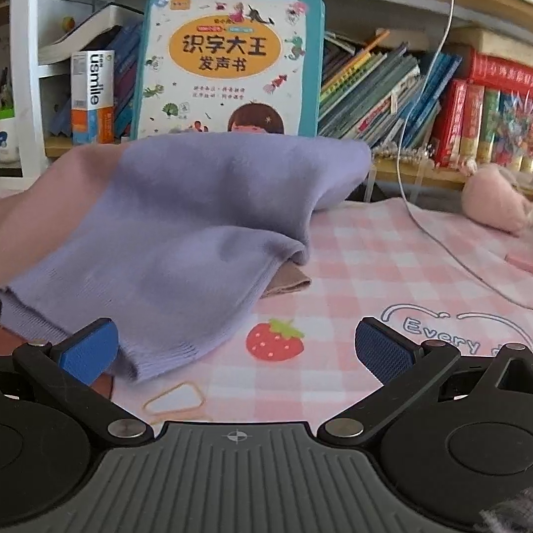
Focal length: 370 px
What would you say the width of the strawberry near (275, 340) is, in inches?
My estimate is 1.5 in.
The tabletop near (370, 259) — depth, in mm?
Estimated at 336 mm.
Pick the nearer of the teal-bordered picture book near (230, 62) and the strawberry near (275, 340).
Should be the strawberry.
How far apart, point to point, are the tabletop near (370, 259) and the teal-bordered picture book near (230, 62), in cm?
It's about 30.0 cm.
